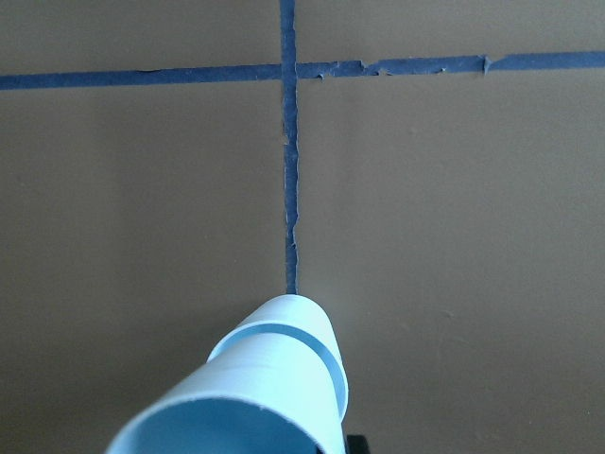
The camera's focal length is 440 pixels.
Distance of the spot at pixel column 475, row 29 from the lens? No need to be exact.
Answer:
About 28cm.
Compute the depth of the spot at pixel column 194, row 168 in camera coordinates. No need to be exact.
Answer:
About 30cm.
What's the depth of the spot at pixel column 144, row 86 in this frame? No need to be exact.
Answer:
About 30cm.
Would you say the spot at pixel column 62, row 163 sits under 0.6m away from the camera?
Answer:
Yes.
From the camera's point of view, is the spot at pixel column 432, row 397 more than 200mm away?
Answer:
Yes.
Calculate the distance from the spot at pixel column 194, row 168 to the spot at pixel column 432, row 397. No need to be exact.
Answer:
About 23cm.
